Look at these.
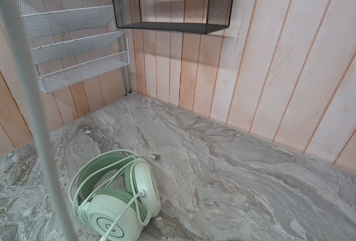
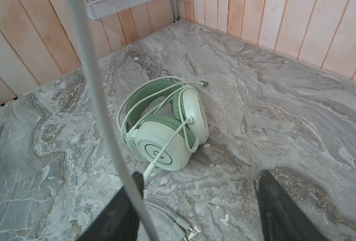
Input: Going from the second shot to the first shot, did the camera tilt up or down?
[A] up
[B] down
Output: [A]
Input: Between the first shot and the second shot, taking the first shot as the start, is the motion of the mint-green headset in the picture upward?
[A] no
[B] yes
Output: [B]
